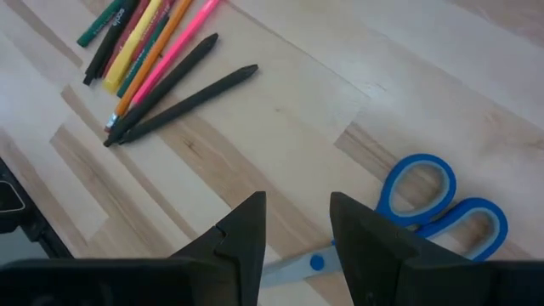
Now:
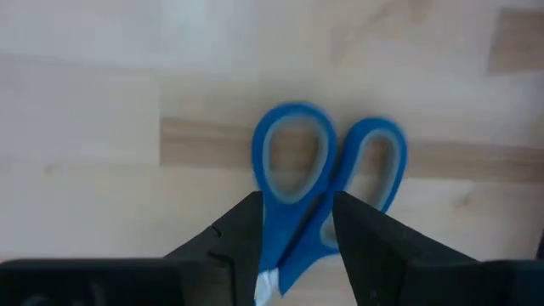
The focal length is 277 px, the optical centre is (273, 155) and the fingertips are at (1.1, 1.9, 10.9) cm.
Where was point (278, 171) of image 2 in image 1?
[399, 195]
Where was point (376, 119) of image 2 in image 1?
[490, 202]
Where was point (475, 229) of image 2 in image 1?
out of view
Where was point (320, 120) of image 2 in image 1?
[447, 174]
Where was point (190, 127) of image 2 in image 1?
[365, 136]
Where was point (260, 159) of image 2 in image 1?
[393, 180]
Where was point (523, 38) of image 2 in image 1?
out of view
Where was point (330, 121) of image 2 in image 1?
[455, 182]
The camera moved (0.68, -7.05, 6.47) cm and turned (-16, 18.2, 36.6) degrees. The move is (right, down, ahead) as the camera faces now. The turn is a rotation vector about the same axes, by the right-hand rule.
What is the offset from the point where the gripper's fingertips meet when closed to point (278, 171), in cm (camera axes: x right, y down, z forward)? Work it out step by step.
Same point in image 1: (399, 195)
Lens distortion: small
Corrected for the turn = (399, 195) rotated by (16, -18.2, -36.6) degrees = (286, 69)
Shift in y = 69 − 171 = -102 px
Pixels from centre = 69 − 155 = -86 px
Depth = (focal length × move down − pixels from centre × move ahead) ÷ shift = (277 × (-7.05) − (-86) × 6.47) ÷ (-102) = (-1952.85 − (-556.42)) ÷ (-102) = -1396.43 ÷ (-102) = 13.7 cm
Right of the camera = (x − centre x) × depth ÷ focal length = (278 − 273) × 13.7 ÷ 277 = 0.2 cm
Down from the camera = (y − centre y) × depth ÷ focal length = (171 − 155) × 13.7 ÷ 277 = 0.8 cm
Offset = (right, down, depth) − fingertips = (0.2, 0.8, 13.7) − (1.1, 1.9, 10.9) = (-0.9, -1.1, 2.8) cm
Between the fingers? no
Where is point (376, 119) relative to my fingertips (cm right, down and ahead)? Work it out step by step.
Same point in image 1: (490, 202)
Lens distortion: small
Corrected for the turn = (490, 202) rotated by (16, -18.2, -36.6) degrees = (349, 30)
Shift in y = 30 − 119 = -89 px
Pixels from centre = 30 − 155 = -125 px
Depth = (focal length × move down − pixels from centre × move ahead) ÷ shift = (277 × (-7.05) − (-125) × 6.47) ÷ (-89) = (-1952.85 − (-808.75)) ÷ (-89) = -1144.1 ÷ (-89) = 12.9 cm
Right of the camera = (x − centre x) × depth ÷ focal length = (376 − 273) × 12.9 ÷ 277 = 4.8 cm
Down from the camera = (y − centre y) × depth ÷ focal length = (119 − 155) × 12.9 ÷ 277 = -1.7 cm
Offset = (right, down, depth) − fingertips = (4.8, -1.7, 12.9) − (1.1, 1.9, 10.9) = (3.7, -3.6, 2.0) cm
Between the fingers? no
